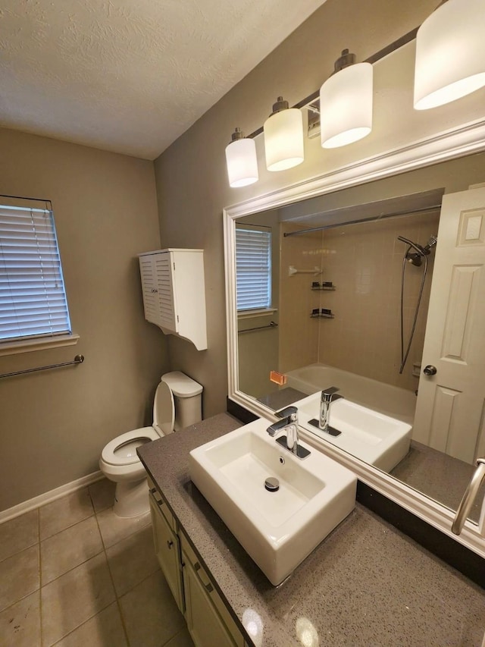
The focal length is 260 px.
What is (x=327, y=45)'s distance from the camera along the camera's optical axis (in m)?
0.82

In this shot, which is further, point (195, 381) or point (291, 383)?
point (195, 381)

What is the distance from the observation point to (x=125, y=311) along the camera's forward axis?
79.7 inches

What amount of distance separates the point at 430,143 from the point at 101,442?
254cm

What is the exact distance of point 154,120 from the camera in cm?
144

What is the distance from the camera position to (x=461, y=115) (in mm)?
612

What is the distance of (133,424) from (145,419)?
10cm

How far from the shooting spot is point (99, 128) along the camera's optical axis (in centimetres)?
151

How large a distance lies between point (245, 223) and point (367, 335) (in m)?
0.79

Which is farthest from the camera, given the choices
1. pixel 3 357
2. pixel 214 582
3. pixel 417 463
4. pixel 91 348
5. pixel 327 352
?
pixel 91 348

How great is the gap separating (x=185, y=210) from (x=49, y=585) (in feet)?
7.45

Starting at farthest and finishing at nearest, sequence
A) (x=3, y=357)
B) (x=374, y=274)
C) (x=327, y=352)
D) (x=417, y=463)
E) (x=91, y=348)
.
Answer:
(x=91, y=348) > (x=3, y=357) > (x=327, y=352) > (x=374, y=274) > (x=417, y=463)

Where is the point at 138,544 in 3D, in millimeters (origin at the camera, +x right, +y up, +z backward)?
(-647, -1369, -1606)

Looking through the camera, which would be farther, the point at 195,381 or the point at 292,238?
the point at 195,381

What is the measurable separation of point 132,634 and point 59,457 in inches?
46.3

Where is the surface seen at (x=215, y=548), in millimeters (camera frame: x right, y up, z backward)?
(-80, -667, -770)

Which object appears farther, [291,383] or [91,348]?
[91,348]

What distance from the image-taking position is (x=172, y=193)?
1810 mm

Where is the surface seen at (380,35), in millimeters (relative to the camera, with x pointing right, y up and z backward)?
(373, 782, -703)

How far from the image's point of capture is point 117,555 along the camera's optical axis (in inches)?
60.7

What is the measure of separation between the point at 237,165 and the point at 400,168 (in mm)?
590

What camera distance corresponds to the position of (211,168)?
1.40m

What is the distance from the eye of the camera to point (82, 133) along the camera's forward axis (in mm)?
1568
